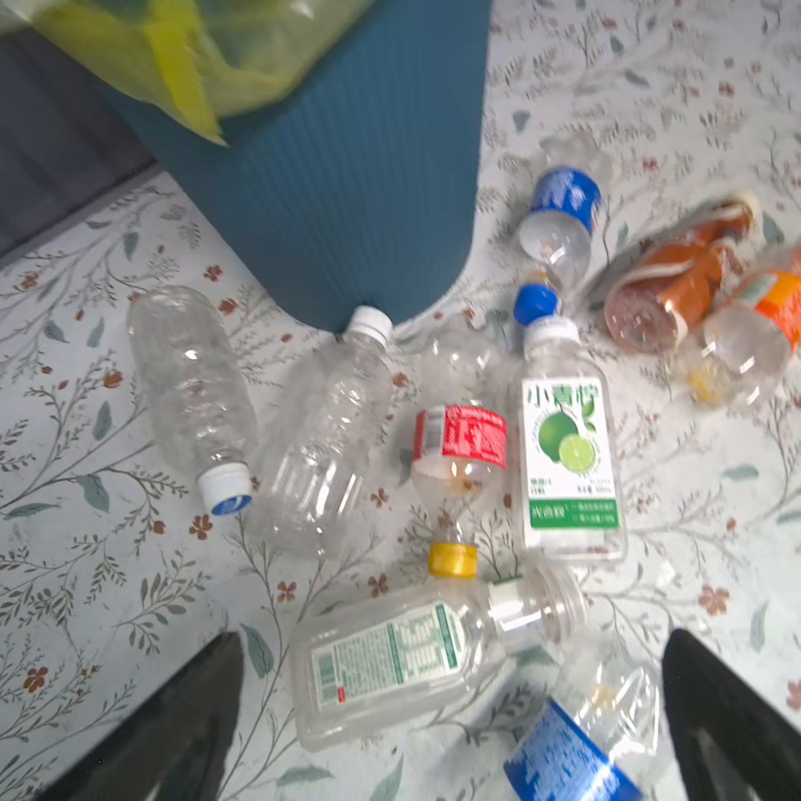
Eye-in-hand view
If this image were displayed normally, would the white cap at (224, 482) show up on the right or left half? left
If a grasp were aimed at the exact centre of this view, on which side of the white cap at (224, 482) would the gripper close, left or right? right
